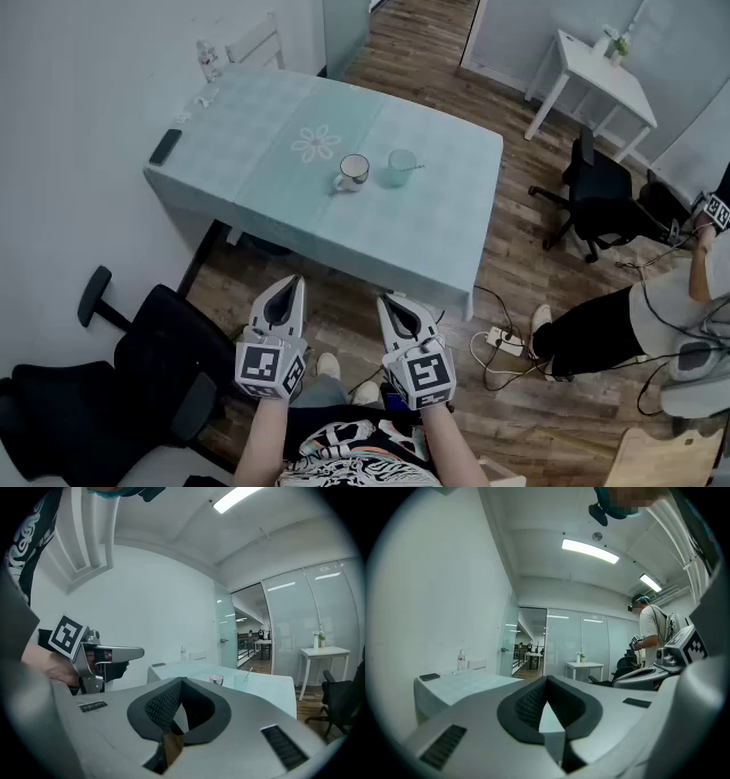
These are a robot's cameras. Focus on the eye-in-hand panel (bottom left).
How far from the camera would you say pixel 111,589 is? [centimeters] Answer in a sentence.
The distance from the camera to pixel 111,589 is 78.1 cm.
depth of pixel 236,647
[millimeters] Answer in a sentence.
In this image, the depth of pixel 236,647 is roughly 1966 mm.
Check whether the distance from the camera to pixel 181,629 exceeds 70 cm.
Yes
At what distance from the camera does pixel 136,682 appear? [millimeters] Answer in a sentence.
From where the picture was taken, pixel 136,682 is about 845 mm away.
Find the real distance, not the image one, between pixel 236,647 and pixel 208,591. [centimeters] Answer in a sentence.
A string stretched from pixel 236,647 to pixel 208,591 would measure 152.0 cm.
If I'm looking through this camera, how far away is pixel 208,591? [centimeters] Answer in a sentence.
Pixel 208,591 lies at roughly 168.3 cm from the camera.
